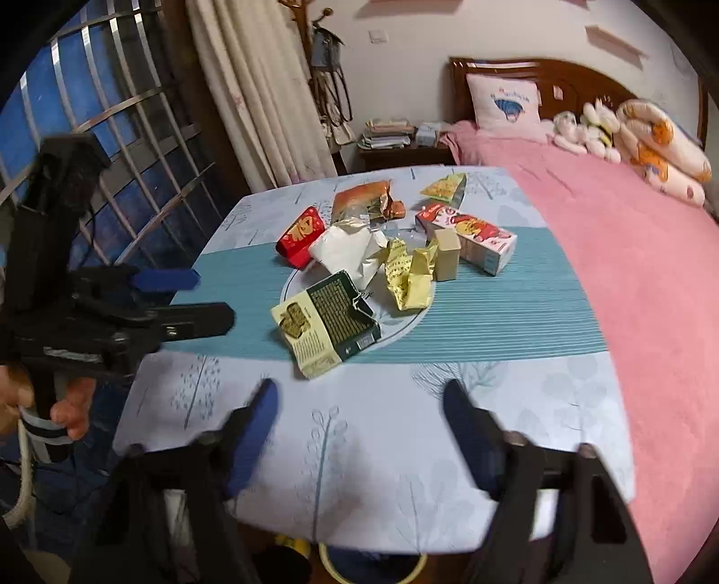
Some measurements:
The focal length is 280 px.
Input: Estimate how far from the lens point (548, 117) is. I need it in inches.
Output: 37.4
Input: Estimate how far from the lens point (401, 112) is. I need it in inches.
Output: 48.4
Input: Estimate how far from the lens point (189, 192) is. I need it in inches.
Output: 28.4
Input: Estimate how far from the lens point (392, 368) is. I need it in inches.
Output: 10.5
Input: Estimate how far from the lens point (210, 428) is. I need it in inches.
Output: 10.2
Input: Estimate how far from the lens point (483, 466) is. I need it in inches.
Output: 2.7
